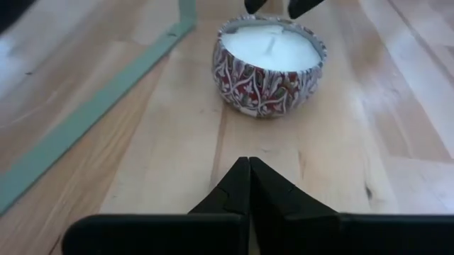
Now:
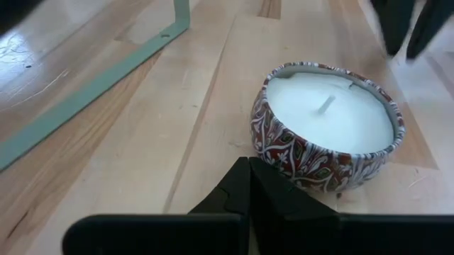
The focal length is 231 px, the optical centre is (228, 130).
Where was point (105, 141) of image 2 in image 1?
[128, 153]
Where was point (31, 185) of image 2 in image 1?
[58, 206]
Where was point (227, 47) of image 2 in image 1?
hidden
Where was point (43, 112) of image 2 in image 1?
[55, 124]
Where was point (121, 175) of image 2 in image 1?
[152, 189]
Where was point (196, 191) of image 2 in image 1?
hidden
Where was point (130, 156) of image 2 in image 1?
[158, 169]
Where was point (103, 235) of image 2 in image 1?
on the gripper
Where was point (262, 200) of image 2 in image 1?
on the gripper
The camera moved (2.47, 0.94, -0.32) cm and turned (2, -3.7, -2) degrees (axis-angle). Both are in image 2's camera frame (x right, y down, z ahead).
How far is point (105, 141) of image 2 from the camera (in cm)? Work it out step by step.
Same point in image 1: (128, 153)
Lens distortion: small
Corrected for the turn = (128, 153) rotated by (-2, 3.7, 2) degrees = (144, 157)
Disparity in x = 144 - 105 = 39 px
Pixels from centre = 144 - 228 = -84 px
Depth = (focal length * move right - pixels from centre * move ahead) / disparity = (231 * 2.47 - (-84) * (-0.32)) / 39 = (570.57 - 26.88) / 39 = 543.69 / 39 = 13.9 cm
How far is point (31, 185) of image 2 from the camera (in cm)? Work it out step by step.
Same point in image 1: (58, 206)
Lens distortion: small
Corrected for the turn = (58, 206) rotated by (-2, 3.7, 2) degrees = (76, 206)
Disparity in x = 76 - 31 = 45 px
Pixels from centre = 76 - 228 = -152 px
Depth = (focal length * move right - pixels from centre * move ahead) / disparity = (231 * 2.47 - (-152) * (-0.32)) / 45 = (570.57 - 48.64) / 45 = 521.93 / 45 = 11.6 cm
